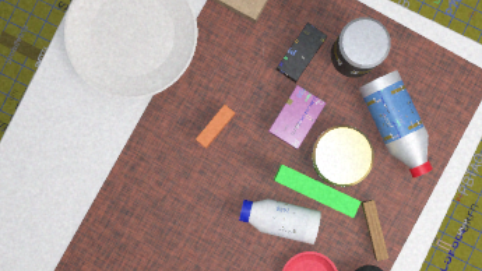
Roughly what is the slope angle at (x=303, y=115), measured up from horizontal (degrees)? about 0°
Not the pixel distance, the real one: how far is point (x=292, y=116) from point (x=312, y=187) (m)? about 0.107 m
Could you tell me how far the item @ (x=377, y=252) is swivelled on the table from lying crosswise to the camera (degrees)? about 77°
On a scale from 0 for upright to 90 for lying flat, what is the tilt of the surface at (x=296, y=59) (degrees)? about 90°
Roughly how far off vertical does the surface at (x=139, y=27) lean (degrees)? about 90°
